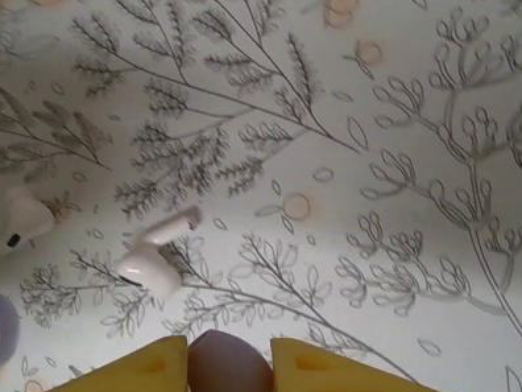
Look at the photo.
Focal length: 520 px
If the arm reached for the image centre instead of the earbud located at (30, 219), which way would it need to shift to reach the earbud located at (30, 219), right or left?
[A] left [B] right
[A]
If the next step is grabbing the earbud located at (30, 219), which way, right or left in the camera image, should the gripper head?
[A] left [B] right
[A]
